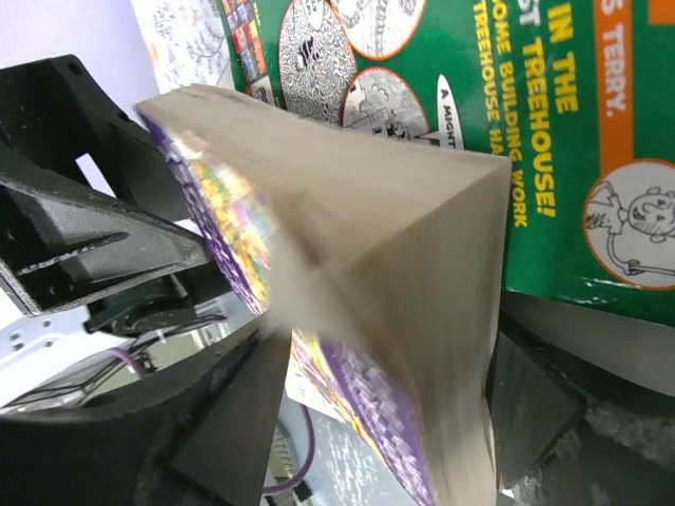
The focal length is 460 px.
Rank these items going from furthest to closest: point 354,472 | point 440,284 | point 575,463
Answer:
point 354,472
point 440,284
point 575,463

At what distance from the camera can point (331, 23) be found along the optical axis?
5.50 inches

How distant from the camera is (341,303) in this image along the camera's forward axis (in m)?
0.081

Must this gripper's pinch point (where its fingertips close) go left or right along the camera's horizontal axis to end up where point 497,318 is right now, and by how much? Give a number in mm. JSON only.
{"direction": "right", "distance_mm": 25}

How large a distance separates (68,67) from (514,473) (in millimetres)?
283

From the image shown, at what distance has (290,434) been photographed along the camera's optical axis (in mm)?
702

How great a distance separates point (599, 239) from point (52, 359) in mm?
485

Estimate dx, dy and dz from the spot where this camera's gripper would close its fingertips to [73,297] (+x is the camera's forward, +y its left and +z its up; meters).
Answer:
(0.080, 0.139, -0.001)

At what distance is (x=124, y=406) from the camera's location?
7.2cm

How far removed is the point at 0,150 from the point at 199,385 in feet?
0.576

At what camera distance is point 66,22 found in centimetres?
60.4

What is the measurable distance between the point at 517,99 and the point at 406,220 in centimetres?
3.7

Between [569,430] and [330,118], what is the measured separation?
122mm

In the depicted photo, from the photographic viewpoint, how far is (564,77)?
7.9 cm

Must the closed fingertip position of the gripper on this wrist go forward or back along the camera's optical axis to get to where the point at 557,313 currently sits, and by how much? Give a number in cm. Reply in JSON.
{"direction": "back", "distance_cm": 2.9}

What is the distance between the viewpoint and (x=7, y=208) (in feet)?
0.703

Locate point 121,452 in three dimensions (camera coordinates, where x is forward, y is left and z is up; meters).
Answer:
(0.058, 0.026, -0.025)

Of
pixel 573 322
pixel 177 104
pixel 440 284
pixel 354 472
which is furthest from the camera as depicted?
pixel 354 472

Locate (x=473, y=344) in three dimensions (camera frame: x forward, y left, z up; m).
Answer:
(0.105, -0.032, -0.022)

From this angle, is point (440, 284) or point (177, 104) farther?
point (177, 104)

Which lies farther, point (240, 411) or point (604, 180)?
point (240, 411)

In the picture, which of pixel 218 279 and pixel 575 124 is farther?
pixel 218 279

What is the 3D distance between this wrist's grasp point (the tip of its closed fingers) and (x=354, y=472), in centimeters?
37.0

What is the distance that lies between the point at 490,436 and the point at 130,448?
3.97 inches

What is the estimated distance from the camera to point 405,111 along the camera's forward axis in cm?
12.2

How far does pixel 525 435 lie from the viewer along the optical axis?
0.093 meters

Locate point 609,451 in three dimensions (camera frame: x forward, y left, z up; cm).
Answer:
(5.7, -3.6, -2.7)
